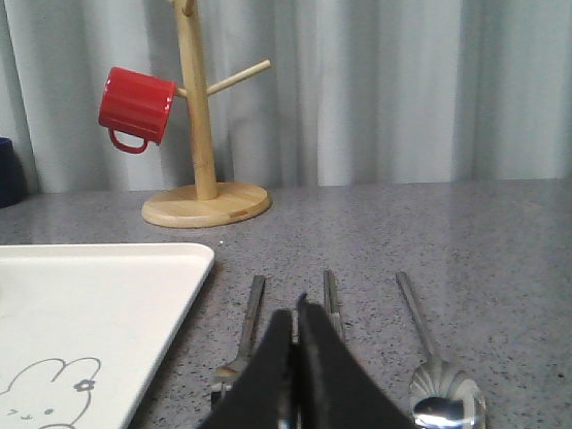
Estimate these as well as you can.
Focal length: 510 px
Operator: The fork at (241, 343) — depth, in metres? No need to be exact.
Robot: About 0.32 metres
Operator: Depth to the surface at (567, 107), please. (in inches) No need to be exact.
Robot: About 25 inches
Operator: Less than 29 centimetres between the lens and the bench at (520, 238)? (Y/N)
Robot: N
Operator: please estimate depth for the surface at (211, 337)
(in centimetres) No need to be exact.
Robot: About 34 centimetres
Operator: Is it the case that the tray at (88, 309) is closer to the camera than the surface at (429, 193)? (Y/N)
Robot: Y
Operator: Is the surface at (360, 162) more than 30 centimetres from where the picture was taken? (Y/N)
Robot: Y
